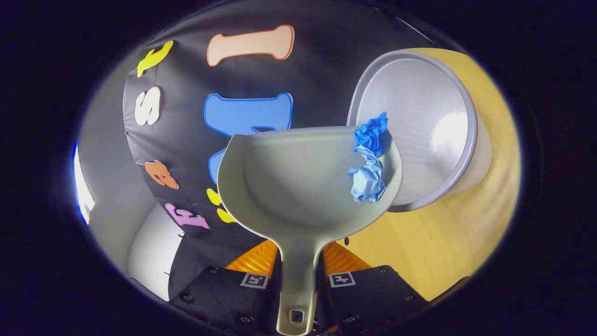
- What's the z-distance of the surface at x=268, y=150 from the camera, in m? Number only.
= 0.200
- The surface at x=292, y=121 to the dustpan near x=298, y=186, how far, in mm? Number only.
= 384
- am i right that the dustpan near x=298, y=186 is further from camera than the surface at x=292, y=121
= No.
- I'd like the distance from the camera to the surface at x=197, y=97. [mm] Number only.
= 449
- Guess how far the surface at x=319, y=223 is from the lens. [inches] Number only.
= 6.0
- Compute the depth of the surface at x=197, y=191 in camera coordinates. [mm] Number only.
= 648
